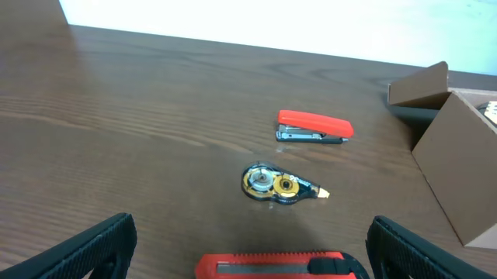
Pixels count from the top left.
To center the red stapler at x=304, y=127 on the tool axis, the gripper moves 72 millimeters to the right and 60 millimeters down.
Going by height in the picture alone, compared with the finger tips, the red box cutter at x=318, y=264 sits lower.
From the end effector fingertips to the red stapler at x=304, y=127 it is 255 millimeters.
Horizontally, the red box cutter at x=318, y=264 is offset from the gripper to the right.
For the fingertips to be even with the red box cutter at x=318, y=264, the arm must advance 76 millimeters.
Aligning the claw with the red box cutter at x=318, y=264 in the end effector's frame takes 59 millimeters to the right and 118 millimeters down.
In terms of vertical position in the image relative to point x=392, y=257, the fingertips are further up.
